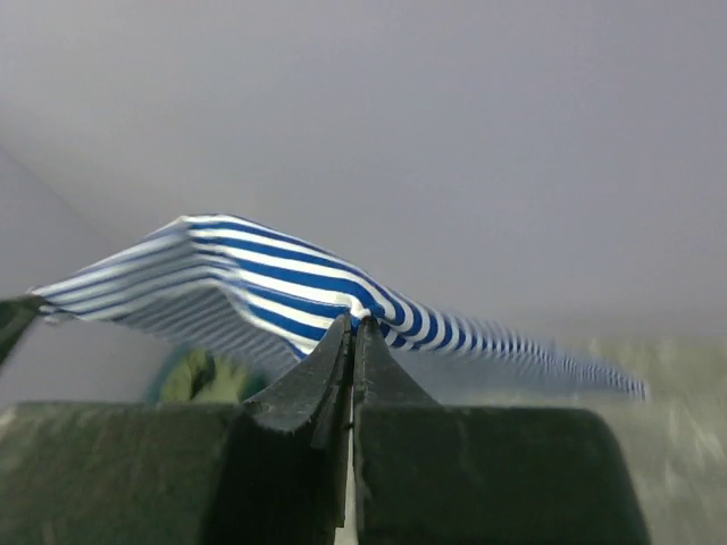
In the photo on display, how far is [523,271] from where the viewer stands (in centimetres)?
60.1

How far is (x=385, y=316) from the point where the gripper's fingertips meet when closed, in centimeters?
5.2

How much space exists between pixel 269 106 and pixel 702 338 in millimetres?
639

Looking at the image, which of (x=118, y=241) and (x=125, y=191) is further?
(x=118, y=241)

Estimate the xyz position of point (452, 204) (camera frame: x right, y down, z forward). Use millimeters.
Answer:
(98, -80, 544)

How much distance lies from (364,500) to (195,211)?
73.8 cm

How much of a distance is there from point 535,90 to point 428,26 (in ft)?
0.372

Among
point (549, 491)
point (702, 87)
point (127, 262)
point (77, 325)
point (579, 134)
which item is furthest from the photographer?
point (77, 325)

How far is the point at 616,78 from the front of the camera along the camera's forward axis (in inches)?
15.03

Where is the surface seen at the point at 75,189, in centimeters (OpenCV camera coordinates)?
(-50.3, -13.8, 74.8)

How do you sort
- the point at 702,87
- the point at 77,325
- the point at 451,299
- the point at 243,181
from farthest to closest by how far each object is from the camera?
the point at 77,325 > the point at 451,299 > the point at 243,181 > the point at 702,87

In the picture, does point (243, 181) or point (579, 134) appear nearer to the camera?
point (579, 134)

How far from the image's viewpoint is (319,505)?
2.53 inches

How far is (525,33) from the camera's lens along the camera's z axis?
1.231ft

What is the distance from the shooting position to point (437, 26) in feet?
1.282

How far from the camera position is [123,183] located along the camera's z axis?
0.699 m

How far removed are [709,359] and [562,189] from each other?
1.079ft

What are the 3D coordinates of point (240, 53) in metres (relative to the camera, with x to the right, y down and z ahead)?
(-0.139, -0.227, 0.465)

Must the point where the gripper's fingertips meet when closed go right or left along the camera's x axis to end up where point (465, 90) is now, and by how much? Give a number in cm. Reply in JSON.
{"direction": "right", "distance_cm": 9.4}

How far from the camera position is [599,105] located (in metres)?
0.403

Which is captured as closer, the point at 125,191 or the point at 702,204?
the point at 702,204

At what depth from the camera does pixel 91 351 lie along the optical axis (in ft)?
2.707

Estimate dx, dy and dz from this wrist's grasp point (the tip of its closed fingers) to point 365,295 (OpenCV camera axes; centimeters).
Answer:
(0.2, -0.7, 5.6)

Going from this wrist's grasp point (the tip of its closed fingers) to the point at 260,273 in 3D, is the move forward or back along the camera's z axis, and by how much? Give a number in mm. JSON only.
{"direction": "forward", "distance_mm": 89}

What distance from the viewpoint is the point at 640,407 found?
1.895 ft

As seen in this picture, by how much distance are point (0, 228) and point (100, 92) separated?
13.37 inches

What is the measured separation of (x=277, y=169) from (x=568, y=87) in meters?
0.353
